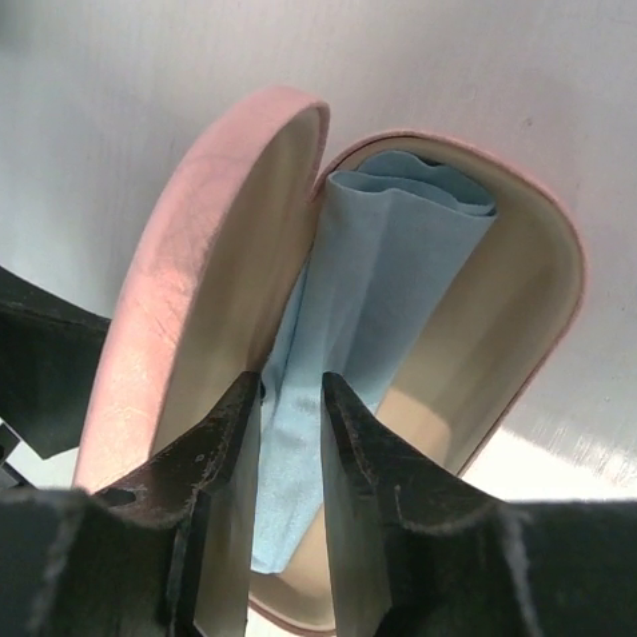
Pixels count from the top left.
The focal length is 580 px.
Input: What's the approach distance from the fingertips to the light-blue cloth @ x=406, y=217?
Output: 0.011 m
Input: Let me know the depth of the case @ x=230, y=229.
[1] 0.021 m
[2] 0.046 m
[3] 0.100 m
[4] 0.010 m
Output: 3
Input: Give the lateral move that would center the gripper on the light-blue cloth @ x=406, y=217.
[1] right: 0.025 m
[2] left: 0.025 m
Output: 1
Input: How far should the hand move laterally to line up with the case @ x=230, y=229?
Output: left: 0.010 m
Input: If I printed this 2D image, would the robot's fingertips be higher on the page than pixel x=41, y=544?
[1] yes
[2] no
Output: 1
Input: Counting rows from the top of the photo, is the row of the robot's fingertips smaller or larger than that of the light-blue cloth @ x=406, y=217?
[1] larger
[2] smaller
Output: 1
